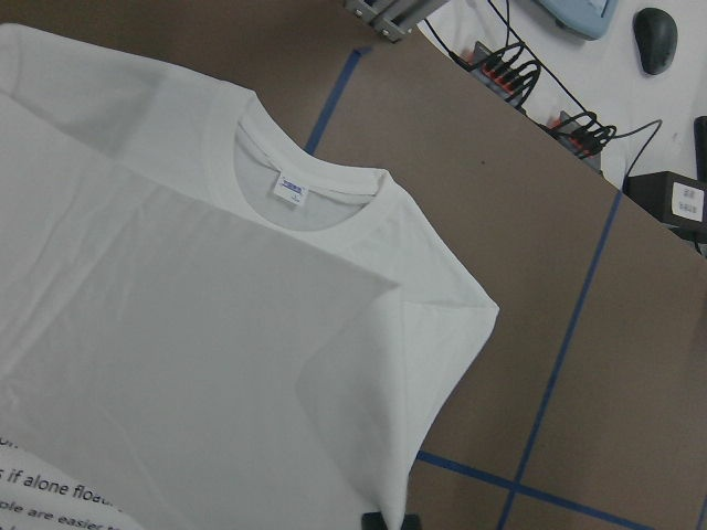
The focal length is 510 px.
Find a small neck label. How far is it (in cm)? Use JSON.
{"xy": [288, 190], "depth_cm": 45.6}
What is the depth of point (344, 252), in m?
0.48
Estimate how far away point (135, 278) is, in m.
0.35
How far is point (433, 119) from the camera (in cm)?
55.9
